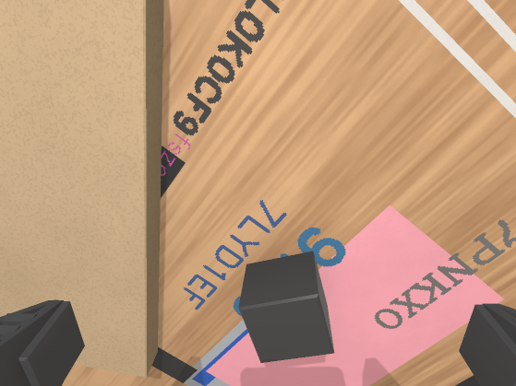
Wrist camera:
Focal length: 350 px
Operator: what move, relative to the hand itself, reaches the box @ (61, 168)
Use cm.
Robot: left: 9.9, then up: 1.2, then forward: 8.8
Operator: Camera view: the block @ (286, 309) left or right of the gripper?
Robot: right
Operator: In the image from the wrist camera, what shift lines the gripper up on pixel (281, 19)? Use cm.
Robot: right: 0.5, then up: 7.5
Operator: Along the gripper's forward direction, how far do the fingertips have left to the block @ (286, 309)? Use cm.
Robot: 6.5
